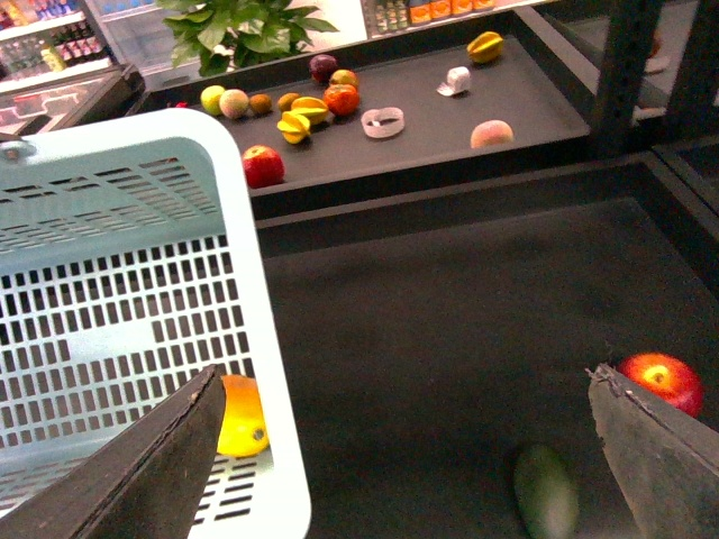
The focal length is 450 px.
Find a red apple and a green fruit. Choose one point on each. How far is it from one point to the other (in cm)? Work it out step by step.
Red apple: at (662, 380), depth ≈ 46.0 cm
Green fruit: at (547, 490), depth ≈ 42.8 cm
Offset across the image ≈ 16.5 cm
Depth offset = 46.0 − 42.8 = 3.2 cm
Distance = √(offset across the image² + depth offset²) = √(16.5² + 3.2²) = 16.8 cm
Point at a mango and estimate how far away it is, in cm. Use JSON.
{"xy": [240, 418], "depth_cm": 36.8}
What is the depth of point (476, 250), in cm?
73.1
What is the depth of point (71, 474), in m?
0.07
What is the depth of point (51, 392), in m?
0.46
